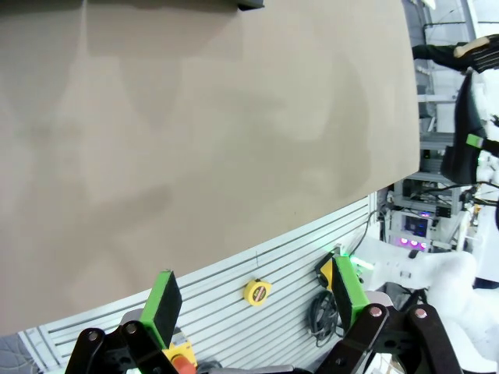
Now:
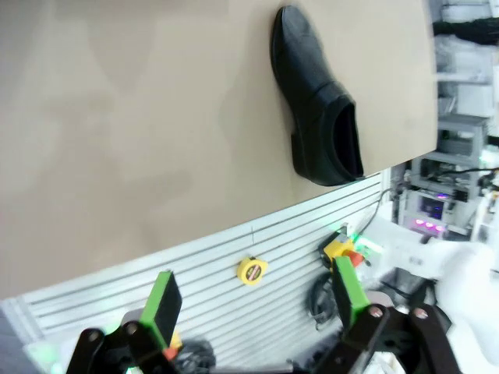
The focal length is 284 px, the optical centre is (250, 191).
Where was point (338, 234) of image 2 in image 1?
[332, 254]
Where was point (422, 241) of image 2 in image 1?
[411, 255]
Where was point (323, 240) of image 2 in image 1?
[319, 261]
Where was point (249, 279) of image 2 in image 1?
[255, 300]
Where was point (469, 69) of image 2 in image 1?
[447, 88]
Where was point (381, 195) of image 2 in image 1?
[369, 216]
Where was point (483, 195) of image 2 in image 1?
[466, 209]
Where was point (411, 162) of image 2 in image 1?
[394, 183]
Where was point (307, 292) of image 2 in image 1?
[307, 311]
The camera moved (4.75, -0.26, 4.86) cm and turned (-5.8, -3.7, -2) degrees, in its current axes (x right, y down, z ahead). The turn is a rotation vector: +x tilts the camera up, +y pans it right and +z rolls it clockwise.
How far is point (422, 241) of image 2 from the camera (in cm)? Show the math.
Same point in image 1: (411, 255)
Lens distortion: too large to triangulate
Depth by eye ≈ 65.6 cm
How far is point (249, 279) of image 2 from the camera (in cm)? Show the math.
Same point in image 1: (255, 300)
Lens distortion: too large to triangulate
Depth by eye ≈ 59.2 cm
